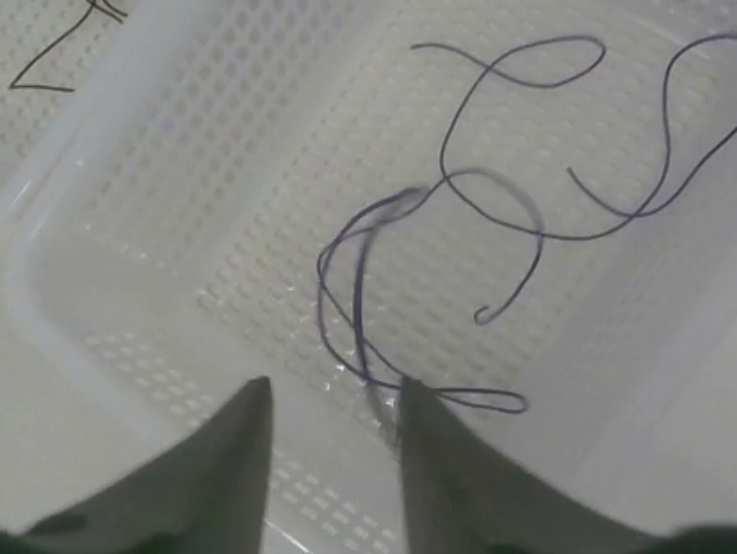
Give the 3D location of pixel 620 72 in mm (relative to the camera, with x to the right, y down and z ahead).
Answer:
(133, -108, 380)

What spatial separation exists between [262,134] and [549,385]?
202mm

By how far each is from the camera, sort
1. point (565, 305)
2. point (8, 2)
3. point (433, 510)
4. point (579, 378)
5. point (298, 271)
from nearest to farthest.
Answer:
point (433, 510) → point (579, 378) → point (565, 305) → point (298, 271) → point (8, 2)

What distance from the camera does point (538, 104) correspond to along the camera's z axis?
0.384 metres

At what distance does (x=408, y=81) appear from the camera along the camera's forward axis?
0.399 m

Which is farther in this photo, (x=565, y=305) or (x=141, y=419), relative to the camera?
(x=565, y=305)

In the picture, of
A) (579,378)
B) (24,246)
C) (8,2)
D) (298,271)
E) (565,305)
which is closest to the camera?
(24,246)

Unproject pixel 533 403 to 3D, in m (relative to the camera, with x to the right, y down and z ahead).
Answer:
(0.081, 0.063, 0.344)

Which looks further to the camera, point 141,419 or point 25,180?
point 25,180

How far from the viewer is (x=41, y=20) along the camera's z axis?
44.5cm

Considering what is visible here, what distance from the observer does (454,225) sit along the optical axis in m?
0.377

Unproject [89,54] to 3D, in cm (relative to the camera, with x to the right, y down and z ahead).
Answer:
(-17.4, -13.8, 43.4)

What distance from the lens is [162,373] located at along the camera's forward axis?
32.5 cm

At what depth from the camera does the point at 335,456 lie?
14.01 inches

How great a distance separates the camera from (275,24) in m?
0.359

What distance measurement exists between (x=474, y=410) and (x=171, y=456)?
27.3cm

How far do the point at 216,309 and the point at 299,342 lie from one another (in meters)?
0.053

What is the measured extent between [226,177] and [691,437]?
274 millimetres

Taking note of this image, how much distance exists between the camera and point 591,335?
34.0 cm

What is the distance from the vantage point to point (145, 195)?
344 mm

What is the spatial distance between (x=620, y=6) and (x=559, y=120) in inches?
2.72

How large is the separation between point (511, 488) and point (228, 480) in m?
0.038
